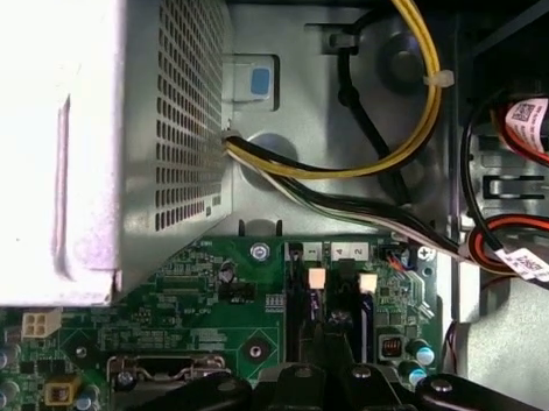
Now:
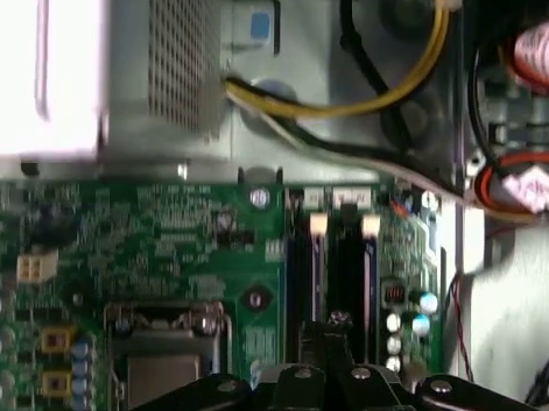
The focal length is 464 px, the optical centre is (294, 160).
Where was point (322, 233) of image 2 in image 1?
[320, 287]
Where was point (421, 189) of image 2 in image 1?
[417, 243]
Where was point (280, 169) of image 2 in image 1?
[279, 221]
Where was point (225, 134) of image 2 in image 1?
[226, 187]
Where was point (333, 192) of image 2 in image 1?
[332, 246]
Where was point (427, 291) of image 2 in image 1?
[423, 343]
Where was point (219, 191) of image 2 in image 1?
[220, 245]
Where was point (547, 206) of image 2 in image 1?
[536, 277]
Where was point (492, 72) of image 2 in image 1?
[486, 129]
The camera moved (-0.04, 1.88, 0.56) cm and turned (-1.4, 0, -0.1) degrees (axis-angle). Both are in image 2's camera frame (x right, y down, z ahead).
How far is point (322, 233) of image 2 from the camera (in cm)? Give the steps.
In image 1: (320, 287)
Lens distortion: small
With the camera's turn undone = (320, 287) rotated by (1.4, 0, 0.1) degrees = (320, 275)
Shift in y = 275 − 233 = 42 px
Pixels from centre = 275 − 160 = 115 px
Depth = (focal length × move down − pixels from centre × move ahead) / shift = (464 × 1.88 − 115 × 0.56) / 42 = (872.32 − 64.4) / 42 = 807.92 / 42 = 19.2 cm
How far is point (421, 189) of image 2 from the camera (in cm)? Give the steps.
In image 1: (417, 243)
Lens distortion: small
With the camera's turn undone = (417, 243) rotated by (1.4, 0, 0.1) degrees = (416, 232)
Shift in y = 232 − 189 = 43 px
Pixels from centre = 232 − 160 = 72 px
Depth = (focal length × move down − pixels from centre × move ahead) / shift = (464 × 1.88 − 72 × 0.56) / 43 = (872.32 − 40.32) / 43 = 832 / 43 = 19.3 cm
